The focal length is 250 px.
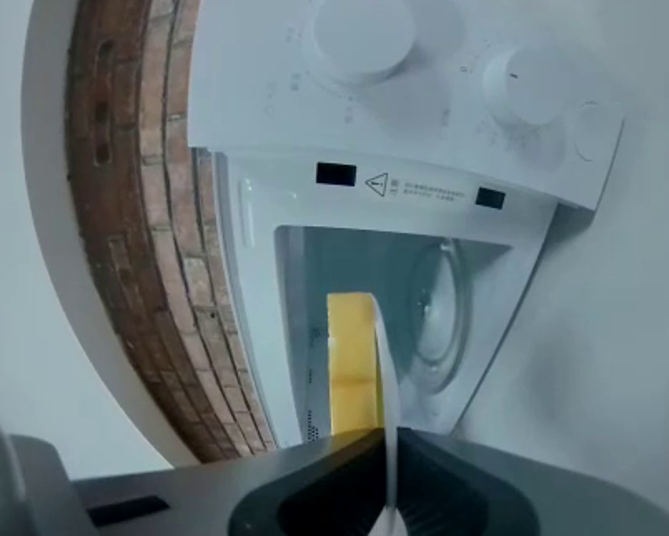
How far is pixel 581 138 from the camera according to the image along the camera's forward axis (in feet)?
0.33

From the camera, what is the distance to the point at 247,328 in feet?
0.62

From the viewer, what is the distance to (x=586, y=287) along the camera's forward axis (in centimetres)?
13.0

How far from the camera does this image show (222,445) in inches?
30.47

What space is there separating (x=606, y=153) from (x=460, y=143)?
0.11 m

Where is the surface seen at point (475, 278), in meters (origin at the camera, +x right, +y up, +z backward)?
(0.136, -0.008, -0.220)

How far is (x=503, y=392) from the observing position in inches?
8.32

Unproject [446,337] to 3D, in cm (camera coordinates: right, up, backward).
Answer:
(13.7, -8.4, -28.1)

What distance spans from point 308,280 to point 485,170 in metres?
0.38

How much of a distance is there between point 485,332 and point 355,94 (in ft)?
0.74

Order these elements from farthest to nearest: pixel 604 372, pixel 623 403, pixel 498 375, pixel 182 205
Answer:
pixel 182 205, pixel 498 375, pixel 604 372, pixel 623 403

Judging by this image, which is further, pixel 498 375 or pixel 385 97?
pixel 498 375

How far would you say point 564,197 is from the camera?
117 millimetres

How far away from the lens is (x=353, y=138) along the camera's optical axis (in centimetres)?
11.2

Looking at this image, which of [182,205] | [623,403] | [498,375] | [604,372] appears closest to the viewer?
[623,403]

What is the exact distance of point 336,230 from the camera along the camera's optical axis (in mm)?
429

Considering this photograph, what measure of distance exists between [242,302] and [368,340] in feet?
0.36

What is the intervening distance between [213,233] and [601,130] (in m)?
0.53

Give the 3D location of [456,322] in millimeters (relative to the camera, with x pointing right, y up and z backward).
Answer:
(138, -60, -258)

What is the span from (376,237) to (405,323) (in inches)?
6.35

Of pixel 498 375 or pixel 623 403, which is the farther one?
pixel 498 375

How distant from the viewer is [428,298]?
1.118 ft

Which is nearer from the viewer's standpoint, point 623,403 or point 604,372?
point 623,403
